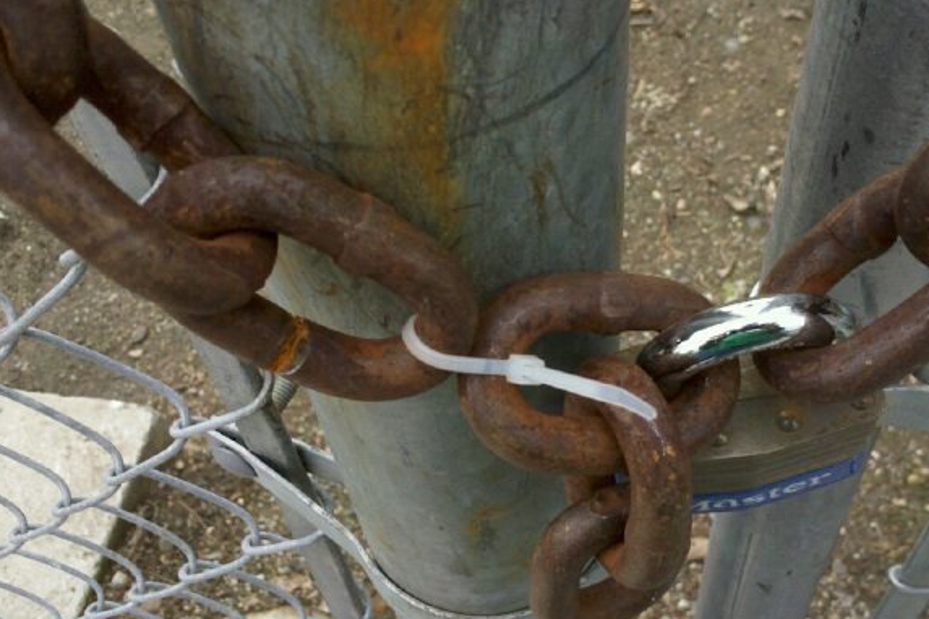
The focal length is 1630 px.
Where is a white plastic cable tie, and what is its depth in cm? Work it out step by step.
Location: (524, 375)
Endpoints: (404, 342), (654, 407)
Size in pixels = √((654 − 404)² + (407 − 342)²) = 258 px
Actual size ≈ 4.3 cm
Depth = focal length × actual size / size in pixels = 1630 × 4.3 / 258 = 27.2 cm
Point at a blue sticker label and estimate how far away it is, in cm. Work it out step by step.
Location: (779, 488)
Endpoints: (693, 511), (864, 464)
Size in pixels = √((864 − 693)² + (511 − 464)²) = 177 px
Actual size ≈ 3.7 cm
Depth = focal length × actual size / size in pixels = 1630 × 3.7 / 177 = 34.1 cm
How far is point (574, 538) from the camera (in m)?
0.30
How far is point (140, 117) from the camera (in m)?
0.26
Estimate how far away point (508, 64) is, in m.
0.26
